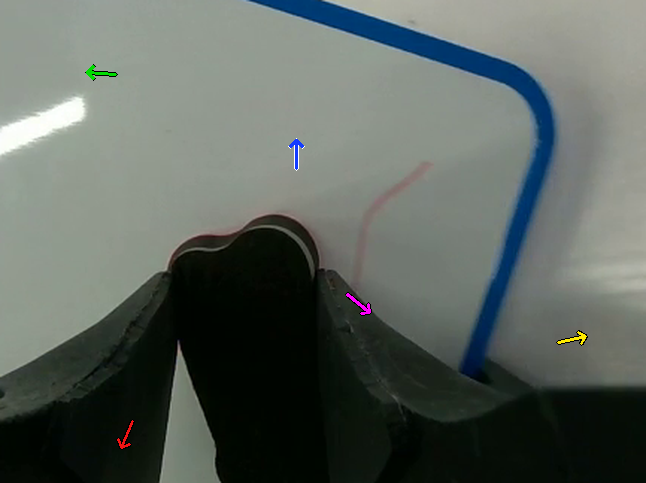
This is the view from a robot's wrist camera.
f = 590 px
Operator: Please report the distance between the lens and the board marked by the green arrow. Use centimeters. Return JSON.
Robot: {"value_cm": 13.2}
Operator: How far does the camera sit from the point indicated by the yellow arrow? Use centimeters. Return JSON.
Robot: {"value_cm": 17.3}
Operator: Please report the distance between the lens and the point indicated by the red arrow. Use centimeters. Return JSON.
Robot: {"value_cm": 8.5}
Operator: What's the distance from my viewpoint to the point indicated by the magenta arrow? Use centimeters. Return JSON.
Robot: {"value_cm": 11.5}
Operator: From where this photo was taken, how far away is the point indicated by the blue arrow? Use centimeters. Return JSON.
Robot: {"value_cm": 14.6}
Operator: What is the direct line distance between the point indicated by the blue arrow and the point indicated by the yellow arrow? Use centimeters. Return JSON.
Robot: {"value_cm": 9.9}
